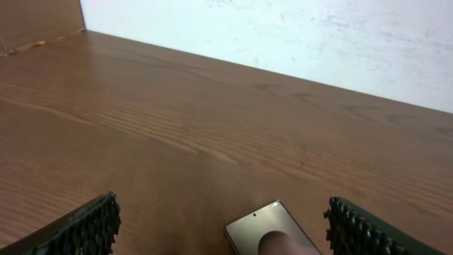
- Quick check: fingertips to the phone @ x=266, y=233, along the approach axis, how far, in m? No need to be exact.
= 0.10
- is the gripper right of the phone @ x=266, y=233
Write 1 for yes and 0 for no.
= 0
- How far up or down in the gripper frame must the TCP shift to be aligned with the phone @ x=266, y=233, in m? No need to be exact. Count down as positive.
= 0.13
